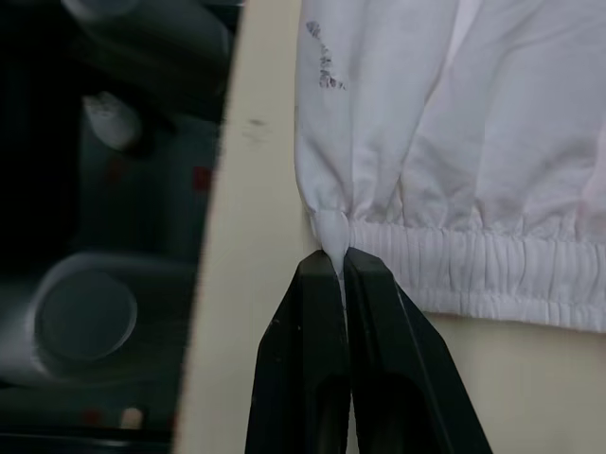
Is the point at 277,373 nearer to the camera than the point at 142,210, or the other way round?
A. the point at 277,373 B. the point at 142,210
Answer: A. the point at 277,373
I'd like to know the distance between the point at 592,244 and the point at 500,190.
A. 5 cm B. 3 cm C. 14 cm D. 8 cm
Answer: B. 3 cm
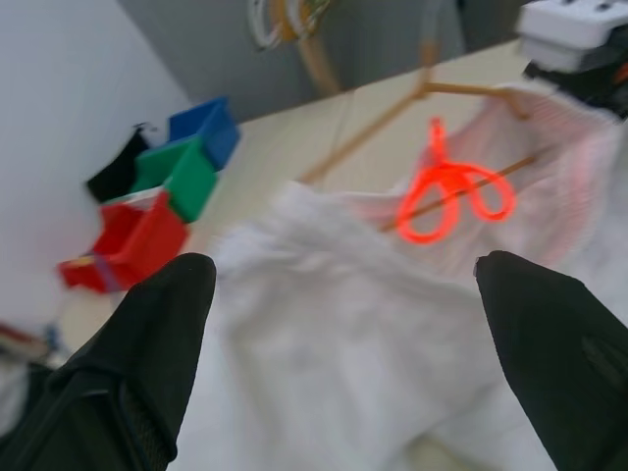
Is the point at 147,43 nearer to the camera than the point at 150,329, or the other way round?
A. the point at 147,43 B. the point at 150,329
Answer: B. the point at 150,329
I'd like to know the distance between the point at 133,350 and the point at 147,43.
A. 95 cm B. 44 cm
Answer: A. 95 cm
